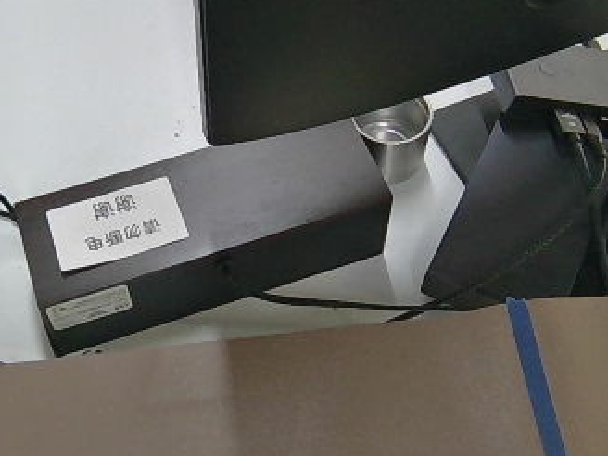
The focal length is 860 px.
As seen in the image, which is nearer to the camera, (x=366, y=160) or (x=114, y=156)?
(x=366, y=160)

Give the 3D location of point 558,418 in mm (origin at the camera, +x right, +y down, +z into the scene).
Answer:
(123, 92, 427)

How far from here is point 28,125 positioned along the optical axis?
0.654 metres

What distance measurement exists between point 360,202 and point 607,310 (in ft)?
0.517

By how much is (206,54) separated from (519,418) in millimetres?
232

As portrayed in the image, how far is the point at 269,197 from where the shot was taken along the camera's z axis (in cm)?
53.9

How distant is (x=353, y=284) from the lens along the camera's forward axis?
0.583 m

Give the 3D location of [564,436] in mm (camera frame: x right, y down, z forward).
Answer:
(124, 100, 422)

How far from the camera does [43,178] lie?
62.6 cm

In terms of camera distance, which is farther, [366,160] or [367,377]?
[366,160]

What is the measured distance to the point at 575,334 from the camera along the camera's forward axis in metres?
0.450

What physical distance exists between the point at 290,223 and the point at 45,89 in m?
0.267

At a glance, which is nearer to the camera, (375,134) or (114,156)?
(375,134)

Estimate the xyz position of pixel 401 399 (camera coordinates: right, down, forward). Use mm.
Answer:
(48, 85, 430)

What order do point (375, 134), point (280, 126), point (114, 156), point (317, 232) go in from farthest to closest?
point (114, 156), point (375, 134), point (317, 232), point (280, 126)

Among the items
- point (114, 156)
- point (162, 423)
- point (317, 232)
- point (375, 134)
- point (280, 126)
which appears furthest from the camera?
point (114, 156)

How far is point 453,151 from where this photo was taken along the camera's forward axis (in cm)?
64.0

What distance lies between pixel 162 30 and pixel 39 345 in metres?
0.295

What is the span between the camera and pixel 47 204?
20.93 inches

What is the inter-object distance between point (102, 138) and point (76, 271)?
0.567 feet

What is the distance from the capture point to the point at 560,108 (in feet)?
1.964

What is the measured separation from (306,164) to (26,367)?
219mm

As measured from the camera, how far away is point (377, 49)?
446 mm
